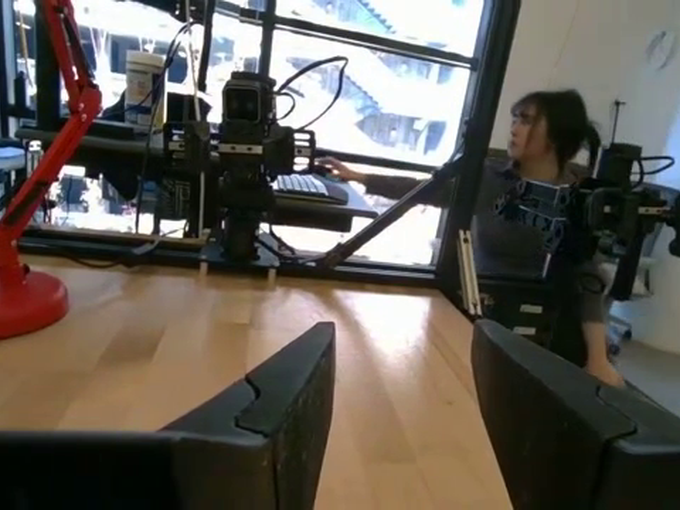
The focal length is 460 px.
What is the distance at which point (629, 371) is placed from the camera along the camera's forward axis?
2.495 meters

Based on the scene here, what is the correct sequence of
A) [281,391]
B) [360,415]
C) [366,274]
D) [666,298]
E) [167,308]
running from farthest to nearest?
[666,298], [366,274], [167,308], [360,415], [281,391]

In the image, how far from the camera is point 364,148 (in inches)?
142.25

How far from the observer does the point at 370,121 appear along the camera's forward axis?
3.568 metres

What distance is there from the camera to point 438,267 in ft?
2.666

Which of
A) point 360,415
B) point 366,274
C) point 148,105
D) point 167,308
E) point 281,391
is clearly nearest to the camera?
point 281,391

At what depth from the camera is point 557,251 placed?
83.5cm

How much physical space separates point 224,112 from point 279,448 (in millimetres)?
582

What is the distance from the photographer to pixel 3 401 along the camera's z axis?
0.370 meters

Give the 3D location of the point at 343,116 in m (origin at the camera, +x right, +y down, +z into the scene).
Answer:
(0.028, -1.065, 3.550)

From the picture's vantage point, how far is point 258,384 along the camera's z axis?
0.073 m

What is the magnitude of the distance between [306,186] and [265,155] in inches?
24.55

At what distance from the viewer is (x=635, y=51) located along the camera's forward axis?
9.686ft

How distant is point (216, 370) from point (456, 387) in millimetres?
256

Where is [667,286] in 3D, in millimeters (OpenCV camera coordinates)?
(2053, 199, 2792)

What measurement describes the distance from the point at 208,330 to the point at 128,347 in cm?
9.1

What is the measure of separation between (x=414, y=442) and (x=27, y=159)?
3.488 ft

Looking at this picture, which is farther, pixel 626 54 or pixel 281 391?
pixel 626 54

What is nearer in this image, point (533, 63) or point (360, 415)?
point (360, 415)

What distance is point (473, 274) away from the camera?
0.755 m

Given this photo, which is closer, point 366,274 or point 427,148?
point 366,274

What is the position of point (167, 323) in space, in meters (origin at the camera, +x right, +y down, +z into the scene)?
(-0.202, 0.080, 0.541)

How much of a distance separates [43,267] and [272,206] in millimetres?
331
